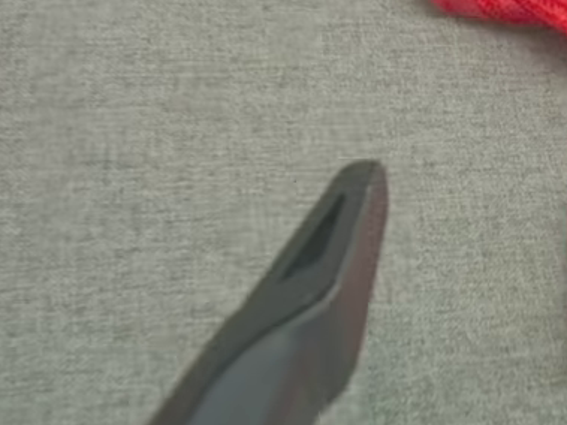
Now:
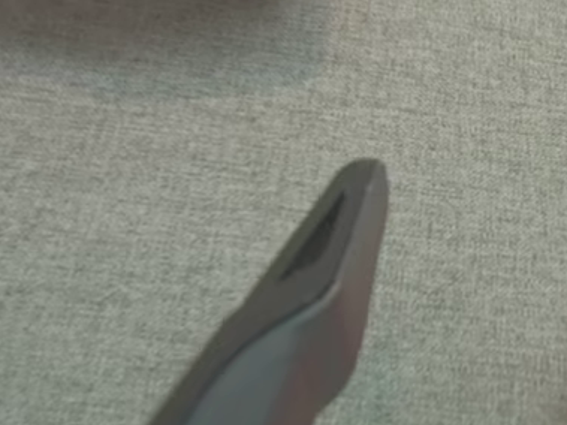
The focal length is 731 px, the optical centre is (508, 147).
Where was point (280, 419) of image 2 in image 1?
on the gripper
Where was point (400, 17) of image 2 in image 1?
out of view
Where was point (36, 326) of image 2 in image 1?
out of view
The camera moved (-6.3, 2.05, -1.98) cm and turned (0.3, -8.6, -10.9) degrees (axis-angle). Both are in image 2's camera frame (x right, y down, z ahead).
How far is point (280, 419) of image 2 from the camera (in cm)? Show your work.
Match in image 1: it moves with the camera, so can't triangulate
Estimated depth ~ 7.0 cm
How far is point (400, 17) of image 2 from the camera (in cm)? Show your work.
Match in image 1: out of view, so can't triangulate
Estimated depth ~ 19.3 cm
